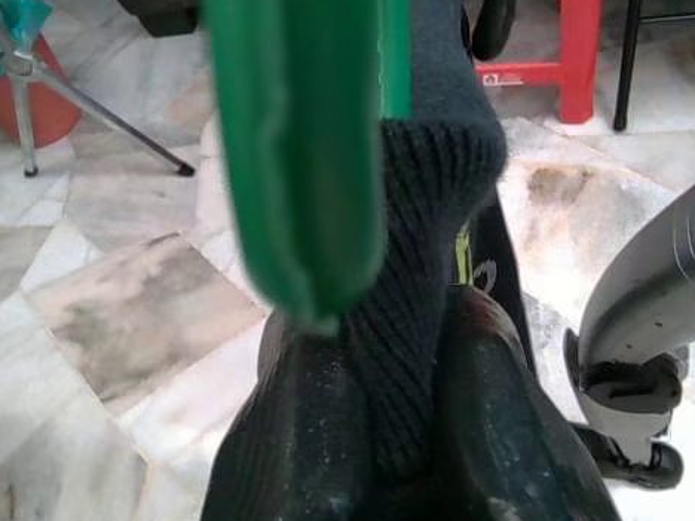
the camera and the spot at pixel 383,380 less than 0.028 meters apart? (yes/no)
No.
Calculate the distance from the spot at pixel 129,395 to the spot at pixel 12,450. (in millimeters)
About 214 millimeters.
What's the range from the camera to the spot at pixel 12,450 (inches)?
About 38.4 inches.
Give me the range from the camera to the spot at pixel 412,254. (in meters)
About 0.065 meters.
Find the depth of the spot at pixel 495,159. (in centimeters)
About 6.9 centimeters.
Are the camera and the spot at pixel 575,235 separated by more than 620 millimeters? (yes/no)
Yes.
